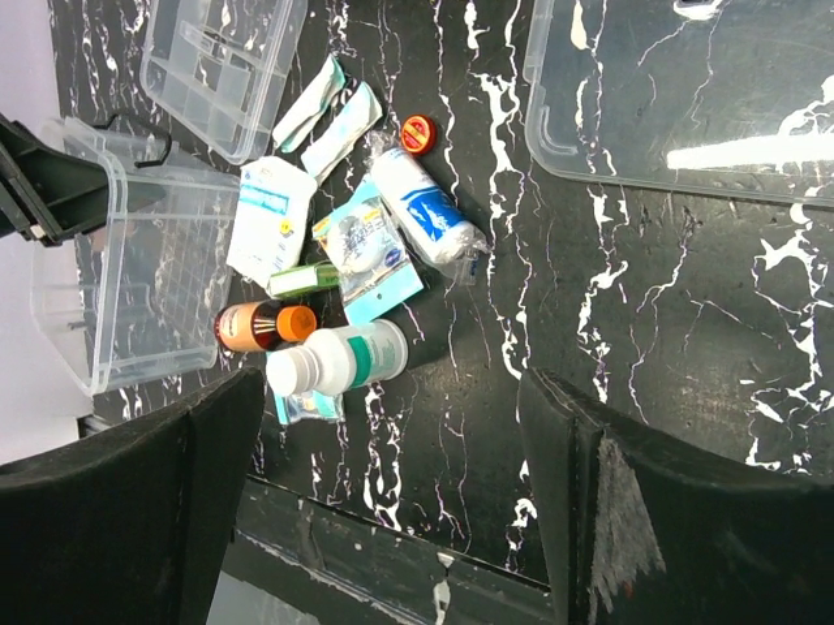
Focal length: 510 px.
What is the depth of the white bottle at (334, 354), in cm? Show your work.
True span: about 4.4 cm
Endpoints: (326, 328), (347, 391)
Apparent span = sqrt((347 - 326)^2 + (391 - 328)^2) = 66 px
Depth = focal length * true span / apparent span = 510 * 4.4 / 66 = 34.0 cm
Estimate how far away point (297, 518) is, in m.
0.49
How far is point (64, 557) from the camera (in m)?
0.06
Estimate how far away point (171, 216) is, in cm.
41.3
